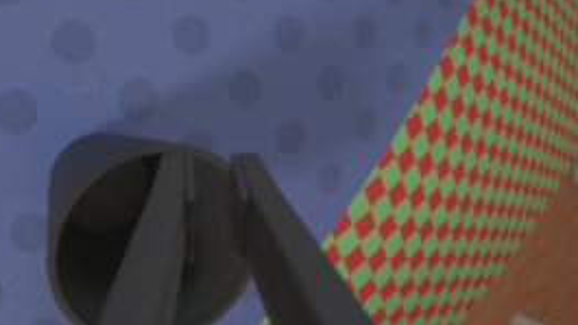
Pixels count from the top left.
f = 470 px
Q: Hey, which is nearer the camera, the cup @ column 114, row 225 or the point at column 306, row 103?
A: The cup @ column 114, row 225.
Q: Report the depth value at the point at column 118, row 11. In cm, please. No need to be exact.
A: 21 cm.
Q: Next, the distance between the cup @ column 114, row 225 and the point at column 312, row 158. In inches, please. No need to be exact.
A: 5 in.
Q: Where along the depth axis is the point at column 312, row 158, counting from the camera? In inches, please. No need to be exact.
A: 12 in.
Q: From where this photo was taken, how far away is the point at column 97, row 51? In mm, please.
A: 209 mm.
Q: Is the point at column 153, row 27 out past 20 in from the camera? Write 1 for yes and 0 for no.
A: 0
